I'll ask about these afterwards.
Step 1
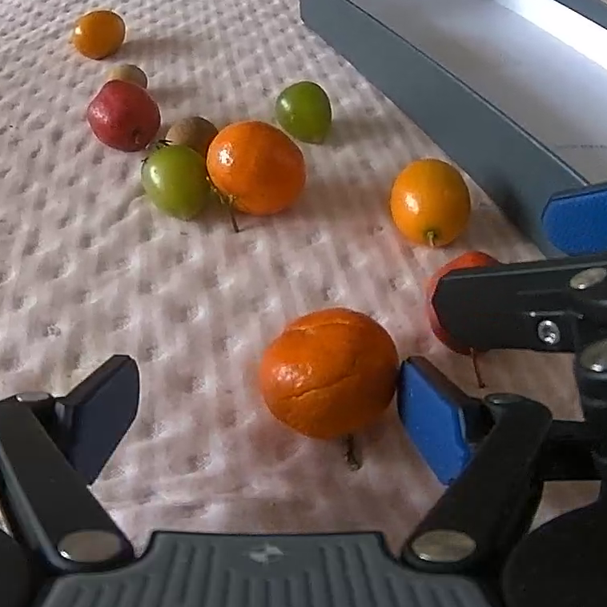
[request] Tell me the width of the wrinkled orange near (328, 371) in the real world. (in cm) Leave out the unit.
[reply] 3.6
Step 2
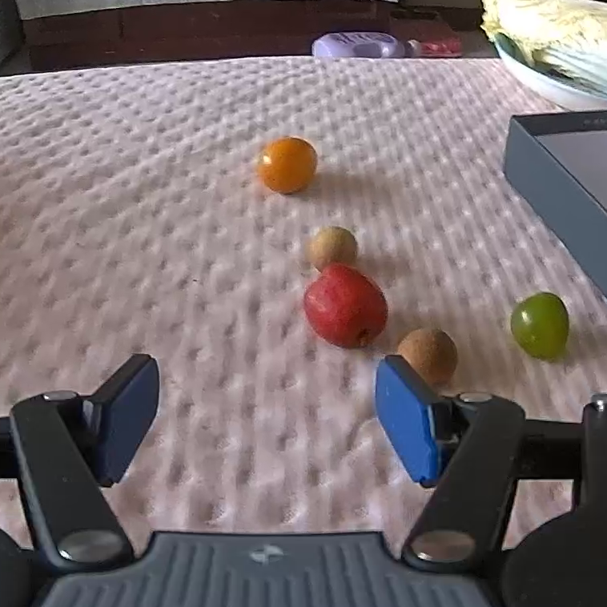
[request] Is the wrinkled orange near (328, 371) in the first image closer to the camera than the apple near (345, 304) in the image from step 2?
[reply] Yes.
